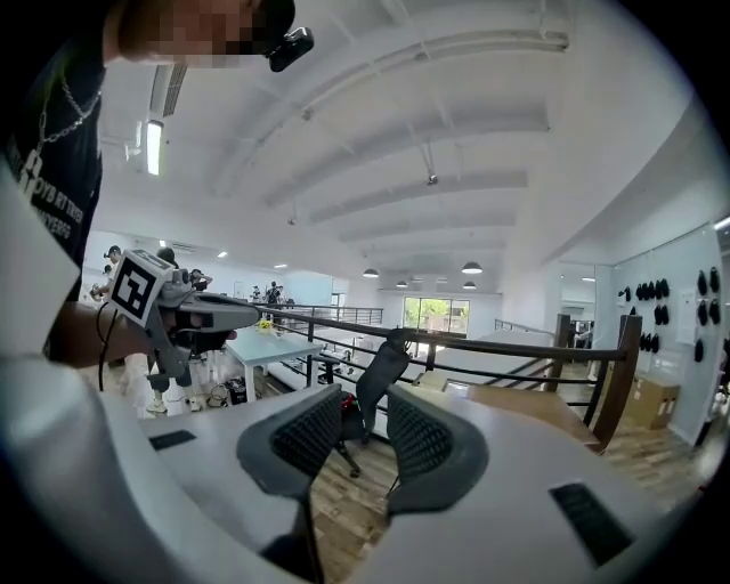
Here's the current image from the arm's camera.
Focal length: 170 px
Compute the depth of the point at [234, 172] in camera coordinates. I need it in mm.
2273 millimetres
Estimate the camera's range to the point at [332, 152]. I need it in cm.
233.2 centimetres
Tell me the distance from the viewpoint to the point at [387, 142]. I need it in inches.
81.4 inches
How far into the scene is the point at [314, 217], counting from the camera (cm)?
480.8 centimetres
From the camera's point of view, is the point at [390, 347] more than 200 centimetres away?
No
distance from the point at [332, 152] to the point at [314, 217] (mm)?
2667 millimetres
